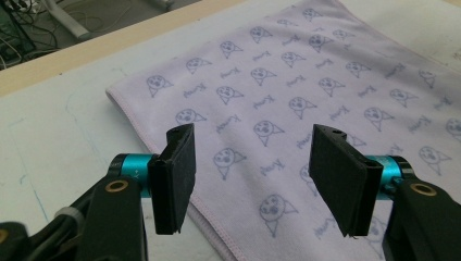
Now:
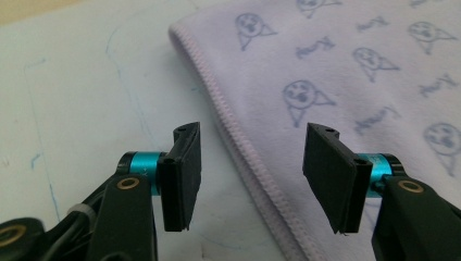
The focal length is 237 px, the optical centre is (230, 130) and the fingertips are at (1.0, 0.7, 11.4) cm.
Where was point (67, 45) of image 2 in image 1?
[38, 107]
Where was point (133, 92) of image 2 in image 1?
[86, 131]
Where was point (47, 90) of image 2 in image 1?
[26, 137]
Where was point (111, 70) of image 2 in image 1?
[70, 119]
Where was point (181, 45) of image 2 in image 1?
[113, 99]
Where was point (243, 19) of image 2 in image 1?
[151, 79]
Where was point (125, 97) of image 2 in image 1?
[81, 134]
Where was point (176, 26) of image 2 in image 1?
[109, 88]
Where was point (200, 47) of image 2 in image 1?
[124, 98]
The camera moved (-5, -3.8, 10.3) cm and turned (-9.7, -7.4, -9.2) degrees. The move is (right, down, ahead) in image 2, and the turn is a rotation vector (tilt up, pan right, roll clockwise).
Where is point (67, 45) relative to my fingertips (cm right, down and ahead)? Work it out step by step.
Match in image 1: (38, 107)
Lens distortion: small
With the camera's turn undone = (38, 107) rotated by (9.7, 7.4, 9.2) degrees = (86, 42)
Shift in x = 86 − 67 = 19 px
Pixels from centre = 86 − 230 = -144 px
Depth = (focal length × move right − pixels from centre × move ahead) ÷ shift = (237 × (-5) − (-144) × 10.3) ÷ 19 = (-1185 − (-1483.2)) ÷ 19 = 298.2 ÷ 19 = 15.7 cm
Right of the camera ≈ -10.9 cm
Down from the camera ≈ -5.8 cm
Offset = (right, down, depth) − fingertips = (-10.9, -5.8, 15.7) − (1.0, 0.7, 11.4) = (-11.9, -6.5, 4.3) cm
Is that point where the fingertips would close? no
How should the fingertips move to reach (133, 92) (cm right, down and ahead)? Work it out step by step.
Match in image 1: (86, 131)
Lens distortion: small
With the camera's turn undone = (86, 131) rotated by (9.7, 7.4, 9.2) degrees = (127, 72)
Shift in y = 72 − 92 = -20 px
Pixels from centre = 72 − 130 = -58 px
Depth = (focal length × move down − pixels from centre × move ahead) ÷ shift = (237 × (-3.8) − (-58) × 10.3) ÷ (-20) = (-900.6 − (-597.4)) ÷ (-20) = -303.2 ÷ (-20) = 15.2 cm
Right of the camera = (x − centre x) × depth ÷ focal length = (133 − 230) × 15.2 ÷ 237 = -6.2 cm
Down from the camera = (y − centre y) × depth ÷ focal length = (92 − 130) × 15.2 ÷ 237 = -2.4 cm
Offset = (right, down, depth) − fingertips = (-6.2, -2.4, 15.2) − (1.0, 0.7, 11.4) = (-7.2, -3.1, 3.8) cm
Is that point where the fingertips would close? no
